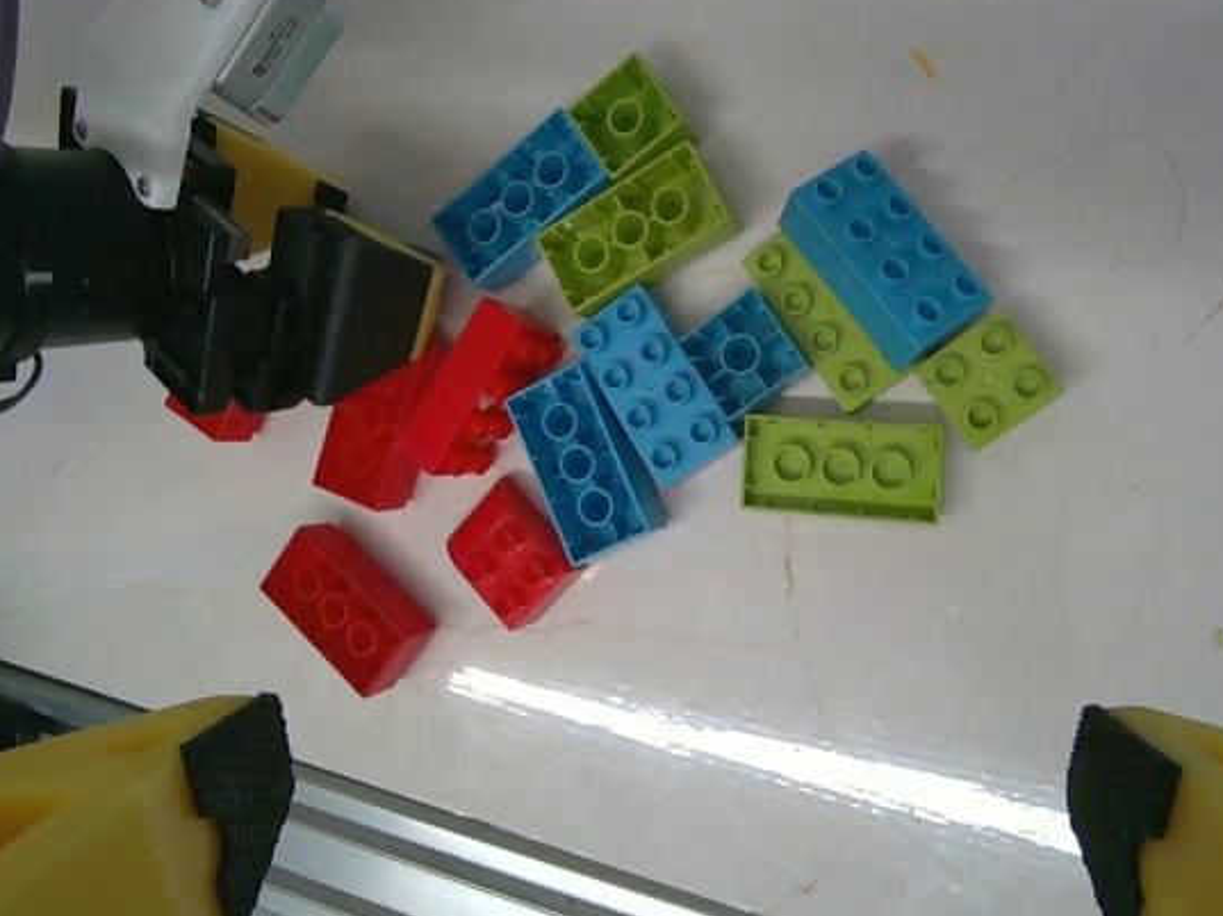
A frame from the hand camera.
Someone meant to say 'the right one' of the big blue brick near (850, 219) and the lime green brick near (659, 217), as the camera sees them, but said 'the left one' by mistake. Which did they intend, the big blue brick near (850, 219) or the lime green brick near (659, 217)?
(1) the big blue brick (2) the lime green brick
1
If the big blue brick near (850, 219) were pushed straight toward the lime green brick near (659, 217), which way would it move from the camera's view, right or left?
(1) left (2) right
1
